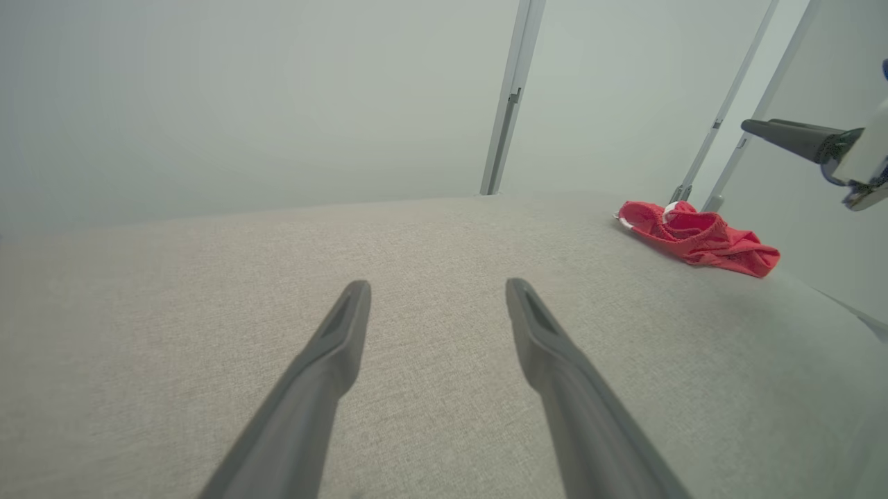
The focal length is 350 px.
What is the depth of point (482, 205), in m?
0.479
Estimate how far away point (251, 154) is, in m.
0.614
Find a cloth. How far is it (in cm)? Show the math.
Pixel: (692, 234)
Opposite edges: (685, 261), (711, 212)
Size in pixels = sqrt((711 - 685)^2 + (261 - 212)^2) = 55 px
Actual size: about 7.0 cm
Distance from the camera = focal length * actual size / size in pixels = 350 * 7.0 / 55 = 44.5 cm
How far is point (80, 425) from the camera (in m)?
0.159
